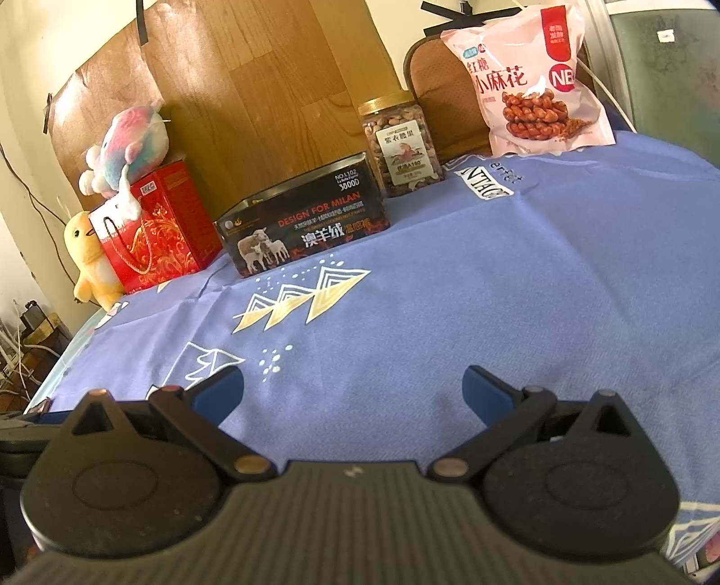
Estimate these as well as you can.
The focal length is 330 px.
Q1. what depth is pixel x=114, y=315 at
A1. I'd say 49.3 cm.

Q2. need distance pixel x=583, y=284 to pixel x=105, y=414
A2. Roughly 24.4 cm in a straight line.

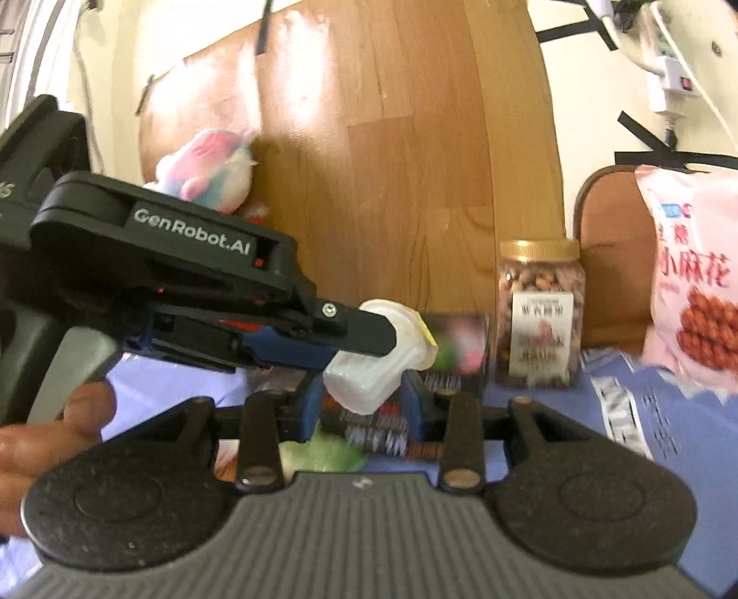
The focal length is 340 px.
Q3. what depth is pixel x=173, y=385 at
A3. I'd say 36.6 cm.

Q4. need distance pixel x=554, y=352 to pixel x=449, y=134
A4. Roughly 26.8 cm in a straight line.

